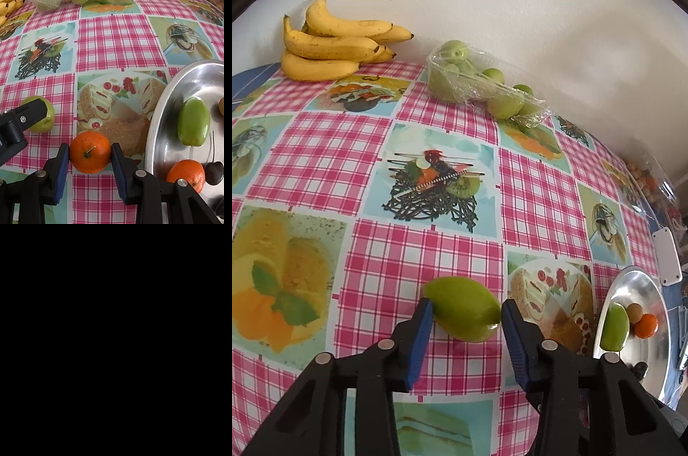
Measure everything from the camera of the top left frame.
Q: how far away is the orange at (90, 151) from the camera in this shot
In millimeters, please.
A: The orange at (90, 151) sits about 111 mm away.
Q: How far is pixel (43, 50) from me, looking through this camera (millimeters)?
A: Pixel (43, 50) sits about 196 mm away.
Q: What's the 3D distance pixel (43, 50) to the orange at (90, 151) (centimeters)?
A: 18.4 cm or so.
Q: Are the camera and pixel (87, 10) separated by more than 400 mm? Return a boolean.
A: False
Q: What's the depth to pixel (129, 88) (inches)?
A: I'd say 6.5 in.
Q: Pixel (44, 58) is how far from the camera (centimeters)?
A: It's about 18.9 cm away.
